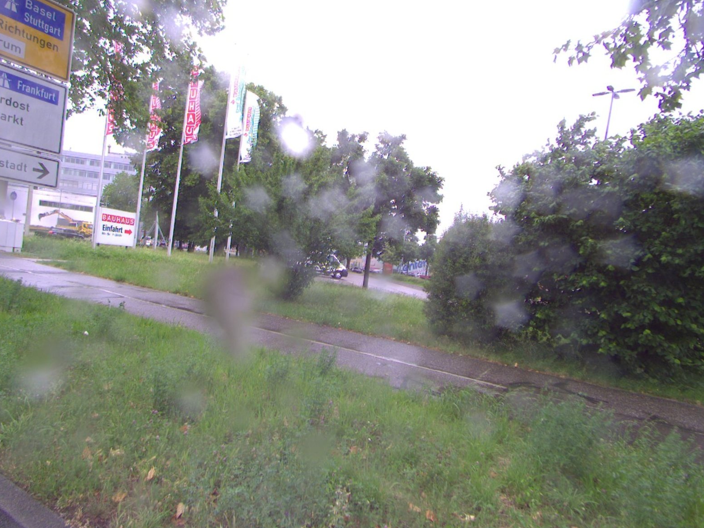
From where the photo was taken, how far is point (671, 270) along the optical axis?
7.91 m

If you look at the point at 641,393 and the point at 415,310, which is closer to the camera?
the point at 641,393

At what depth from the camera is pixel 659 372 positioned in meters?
8.30

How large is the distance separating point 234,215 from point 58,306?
6.05 m

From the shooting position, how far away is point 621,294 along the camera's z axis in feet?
28.1

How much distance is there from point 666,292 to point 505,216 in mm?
3297

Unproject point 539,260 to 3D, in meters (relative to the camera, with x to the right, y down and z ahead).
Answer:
(3.73, -0.06, 9.21)

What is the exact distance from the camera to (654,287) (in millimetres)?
7664

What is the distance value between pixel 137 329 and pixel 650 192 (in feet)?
29.5

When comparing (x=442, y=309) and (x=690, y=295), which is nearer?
(x=690, y=295)

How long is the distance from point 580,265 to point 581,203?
43.7 inches

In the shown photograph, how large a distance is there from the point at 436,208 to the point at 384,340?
1304 cm

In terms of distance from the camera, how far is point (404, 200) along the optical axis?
769 inches

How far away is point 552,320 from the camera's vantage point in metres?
8.73

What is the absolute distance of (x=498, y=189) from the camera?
9.35m

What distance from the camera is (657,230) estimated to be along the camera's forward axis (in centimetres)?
773

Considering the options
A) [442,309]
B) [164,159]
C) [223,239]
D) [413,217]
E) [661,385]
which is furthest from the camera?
[164,159]

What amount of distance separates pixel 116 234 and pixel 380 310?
19899 millimetres

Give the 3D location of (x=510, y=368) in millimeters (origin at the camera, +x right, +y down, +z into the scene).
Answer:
(2884, 1841, 8328)

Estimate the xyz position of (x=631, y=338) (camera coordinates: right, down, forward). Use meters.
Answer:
(4.73, 1.23, 7.92)

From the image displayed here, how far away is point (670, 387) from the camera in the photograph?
312 inches

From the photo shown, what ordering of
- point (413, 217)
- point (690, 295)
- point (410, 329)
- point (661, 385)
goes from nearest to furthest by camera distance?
point (690, 295) < point (661, 385) < point (410, 329) < point (413, 217)

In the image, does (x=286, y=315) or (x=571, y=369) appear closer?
(x=571, y=369)
